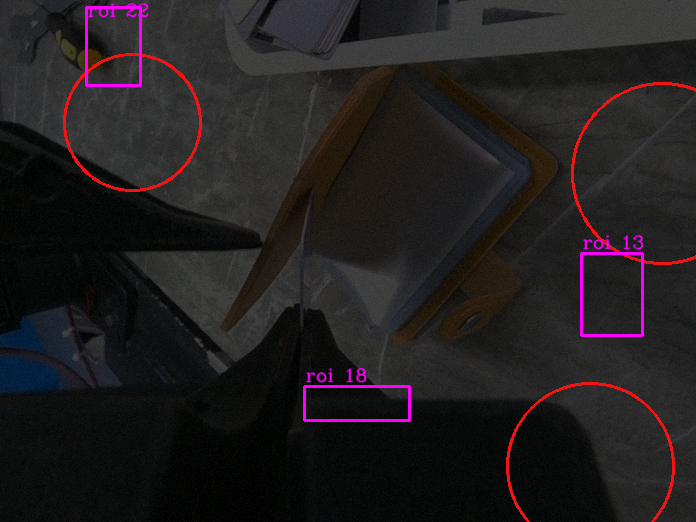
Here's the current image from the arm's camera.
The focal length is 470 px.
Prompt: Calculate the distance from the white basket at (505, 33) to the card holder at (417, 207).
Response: It's about 6 cm.

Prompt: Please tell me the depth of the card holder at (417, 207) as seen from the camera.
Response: Its depth is about 17 cm.

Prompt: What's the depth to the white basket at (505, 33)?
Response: It's 13 cm away.

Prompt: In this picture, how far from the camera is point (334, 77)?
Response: I'd estimate 22 cm.

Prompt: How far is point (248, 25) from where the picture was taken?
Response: 19 cm, roughly.

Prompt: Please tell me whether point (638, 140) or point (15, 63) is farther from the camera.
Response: Point (15, 63), it's more distant.

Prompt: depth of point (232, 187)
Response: It's about 29 cm away.

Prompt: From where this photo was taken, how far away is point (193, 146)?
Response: Somewhere near 31 cm.

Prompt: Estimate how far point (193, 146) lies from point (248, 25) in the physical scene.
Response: I'd say 13 cm.

